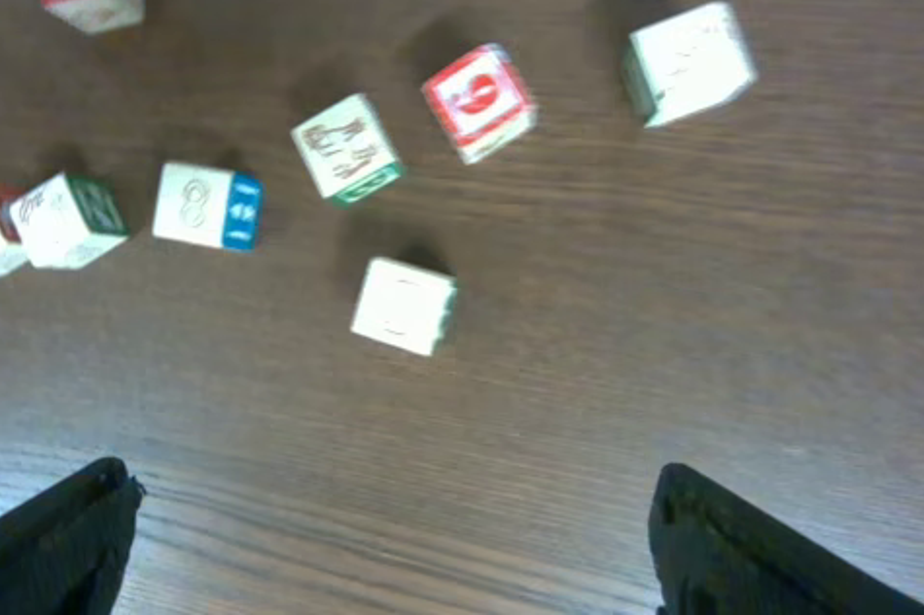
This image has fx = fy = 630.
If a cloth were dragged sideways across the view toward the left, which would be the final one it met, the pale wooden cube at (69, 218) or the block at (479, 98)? the pale wooden cube
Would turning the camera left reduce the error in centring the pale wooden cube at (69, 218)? yes
